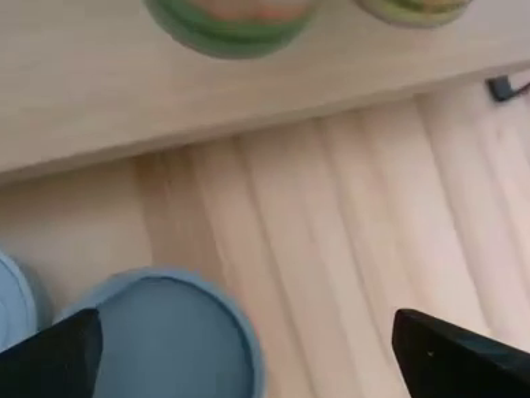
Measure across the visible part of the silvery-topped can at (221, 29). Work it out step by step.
Physical span: about 4.8 cm
Edge pixels: (165, 29), (302, 29)
Apparent span = 302 - 165 = 137 px
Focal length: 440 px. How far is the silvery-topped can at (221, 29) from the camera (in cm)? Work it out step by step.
Depth = focal length * physical span / apparent span = 440 * 4.8 / 137 = 15.4 cm
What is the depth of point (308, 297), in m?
0.193
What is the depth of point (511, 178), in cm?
21.8
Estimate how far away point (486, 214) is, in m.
0.212
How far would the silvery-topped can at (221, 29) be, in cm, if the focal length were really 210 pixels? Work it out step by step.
Depth = focal length * physical span / apparent span = 210 * 4.8 / 137 = 7.4 cm
